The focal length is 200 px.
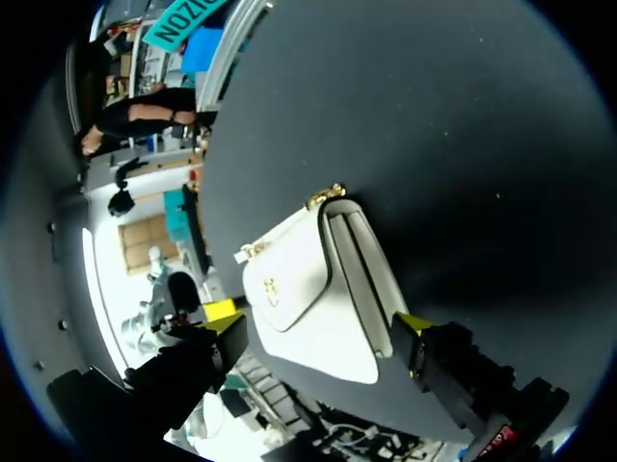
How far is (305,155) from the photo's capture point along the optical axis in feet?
0.64

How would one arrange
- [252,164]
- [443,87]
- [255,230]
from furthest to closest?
[255,230]
[252,164]
[443,87]

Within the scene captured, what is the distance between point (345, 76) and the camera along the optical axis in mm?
133

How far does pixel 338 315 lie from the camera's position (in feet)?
0.41

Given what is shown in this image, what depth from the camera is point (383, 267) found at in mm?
139

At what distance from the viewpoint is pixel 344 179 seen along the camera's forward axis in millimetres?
165

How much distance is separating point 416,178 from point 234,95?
37.7 cm

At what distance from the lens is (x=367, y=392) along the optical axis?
0.669ft

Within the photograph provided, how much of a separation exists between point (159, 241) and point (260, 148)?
3324 millimetres

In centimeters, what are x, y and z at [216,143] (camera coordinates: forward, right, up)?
(42.2, -25.5, 23.7)

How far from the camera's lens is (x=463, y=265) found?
0.11 meters

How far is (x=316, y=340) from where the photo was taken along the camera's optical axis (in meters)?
0.15

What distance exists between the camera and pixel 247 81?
0.25 metres

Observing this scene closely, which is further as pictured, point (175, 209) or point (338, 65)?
point (175, 209)

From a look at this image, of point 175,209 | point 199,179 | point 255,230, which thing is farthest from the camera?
point 199,179

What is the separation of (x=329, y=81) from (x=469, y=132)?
0.13 metres

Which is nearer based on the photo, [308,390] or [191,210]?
[308,390]

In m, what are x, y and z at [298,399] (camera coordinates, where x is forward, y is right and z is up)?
(2.826, -0.375, -2.884)

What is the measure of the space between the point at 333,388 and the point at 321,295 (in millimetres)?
246

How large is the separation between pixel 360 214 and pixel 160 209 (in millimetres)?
3639

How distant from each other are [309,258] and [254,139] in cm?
22.7

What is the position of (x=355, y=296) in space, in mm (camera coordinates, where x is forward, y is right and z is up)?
(124, 23, -36)

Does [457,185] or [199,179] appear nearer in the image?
[457,185]
